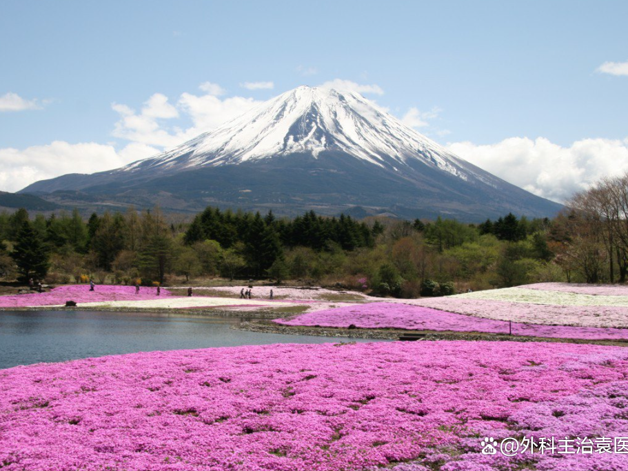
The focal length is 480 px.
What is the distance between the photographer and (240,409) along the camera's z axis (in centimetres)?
1251

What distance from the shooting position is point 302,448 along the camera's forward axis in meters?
9.97

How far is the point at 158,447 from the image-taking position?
10097 mm

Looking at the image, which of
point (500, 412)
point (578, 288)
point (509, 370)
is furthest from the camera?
point (578, 288)

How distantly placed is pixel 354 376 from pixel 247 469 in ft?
23.4

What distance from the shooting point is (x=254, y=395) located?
13.7 meters

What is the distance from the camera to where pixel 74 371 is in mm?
16730

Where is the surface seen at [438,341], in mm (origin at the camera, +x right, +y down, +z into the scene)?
(6390, 5443, 24692)

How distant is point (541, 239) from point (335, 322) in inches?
2121

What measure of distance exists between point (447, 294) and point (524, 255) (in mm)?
20549

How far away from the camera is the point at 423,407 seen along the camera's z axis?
40.3 ft

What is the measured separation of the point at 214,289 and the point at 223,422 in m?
50.4

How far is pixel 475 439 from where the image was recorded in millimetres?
10269

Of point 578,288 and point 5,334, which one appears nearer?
point 5,334

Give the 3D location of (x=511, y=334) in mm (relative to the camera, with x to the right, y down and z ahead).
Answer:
(12031, 6007, 29178)

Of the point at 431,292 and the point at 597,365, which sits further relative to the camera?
the point at 431,292

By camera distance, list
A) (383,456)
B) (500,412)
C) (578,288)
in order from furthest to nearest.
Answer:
1. (578,288)
2. (500,412)
3. (383,456)

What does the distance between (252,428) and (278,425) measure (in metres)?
0.62

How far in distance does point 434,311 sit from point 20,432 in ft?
103

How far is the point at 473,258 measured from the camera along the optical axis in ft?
255

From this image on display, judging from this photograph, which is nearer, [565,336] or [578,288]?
[565,336]

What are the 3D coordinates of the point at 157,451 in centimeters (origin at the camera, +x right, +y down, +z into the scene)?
(-325, 448, 991)

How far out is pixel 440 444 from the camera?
33.2ft
